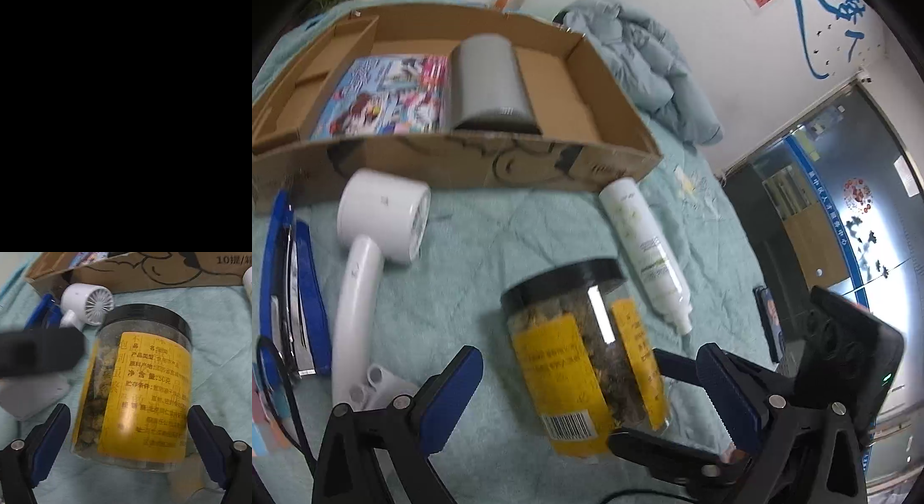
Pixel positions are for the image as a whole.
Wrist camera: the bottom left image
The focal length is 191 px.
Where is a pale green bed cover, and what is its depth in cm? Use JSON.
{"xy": [246, 388], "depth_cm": 13.9}
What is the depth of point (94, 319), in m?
0.23
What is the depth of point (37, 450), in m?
0.07
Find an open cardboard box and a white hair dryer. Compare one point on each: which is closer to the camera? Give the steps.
Open cardboard box: at (189, 264), depth ≈ 18.1 cm
White hair dryer: at (89, 304), depth ≈ 22.1 cm
Compare the depths: 18.1 < 22.1
Closer: open cardboard box
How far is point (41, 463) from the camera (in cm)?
6.6
